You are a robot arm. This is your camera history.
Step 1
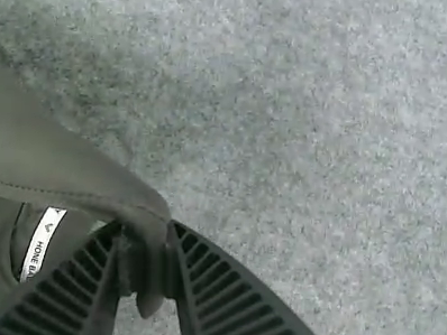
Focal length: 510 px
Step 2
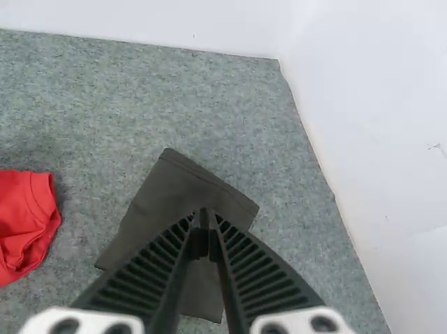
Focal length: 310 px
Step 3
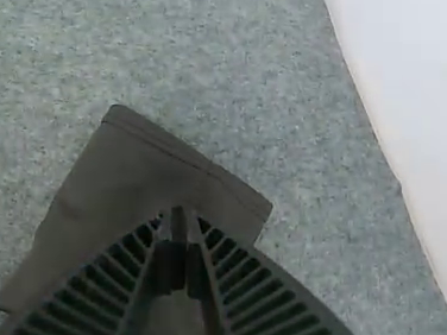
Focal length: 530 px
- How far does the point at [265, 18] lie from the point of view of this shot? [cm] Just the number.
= 55.7
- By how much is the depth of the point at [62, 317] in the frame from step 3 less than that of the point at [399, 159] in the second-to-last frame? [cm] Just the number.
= 33.1
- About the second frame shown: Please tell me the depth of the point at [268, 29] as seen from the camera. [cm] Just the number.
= 56.5
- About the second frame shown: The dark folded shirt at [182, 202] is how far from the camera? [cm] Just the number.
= 39.5
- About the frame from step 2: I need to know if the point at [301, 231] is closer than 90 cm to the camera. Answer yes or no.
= Yes
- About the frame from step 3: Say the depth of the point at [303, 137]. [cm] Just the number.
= 51.4
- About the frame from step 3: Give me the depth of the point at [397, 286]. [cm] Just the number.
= 49.1
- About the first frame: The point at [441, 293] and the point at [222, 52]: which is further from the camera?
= point at [441, 293]
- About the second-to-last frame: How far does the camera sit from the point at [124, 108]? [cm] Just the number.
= 44.7
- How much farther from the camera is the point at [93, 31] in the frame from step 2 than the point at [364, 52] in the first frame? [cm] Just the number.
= 8.7
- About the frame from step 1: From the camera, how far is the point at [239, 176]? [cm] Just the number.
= 34.5
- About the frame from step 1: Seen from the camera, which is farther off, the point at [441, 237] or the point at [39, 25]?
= point at [441, 237]
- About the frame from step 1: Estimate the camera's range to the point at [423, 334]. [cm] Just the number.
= 41.7
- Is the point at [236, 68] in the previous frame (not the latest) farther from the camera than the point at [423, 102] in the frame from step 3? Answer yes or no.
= Yes
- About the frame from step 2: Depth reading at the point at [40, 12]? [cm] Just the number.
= 42.4
